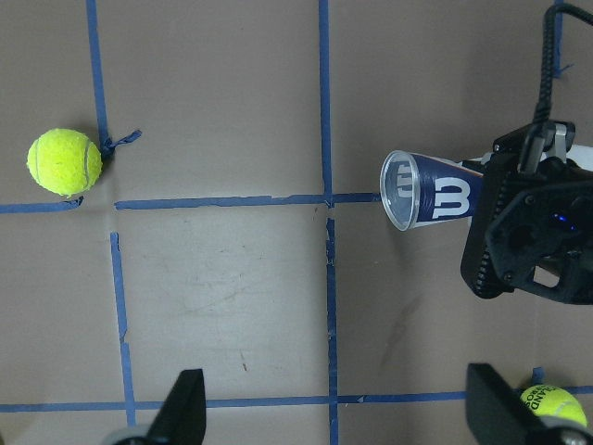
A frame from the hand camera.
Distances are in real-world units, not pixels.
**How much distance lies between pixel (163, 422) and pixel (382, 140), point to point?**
39.6 centimeters

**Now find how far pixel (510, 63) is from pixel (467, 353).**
32.5 centimeters

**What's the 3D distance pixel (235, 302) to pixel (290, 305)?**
6.2 centimeters

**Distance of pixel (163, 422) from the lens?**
11.3 centimeters

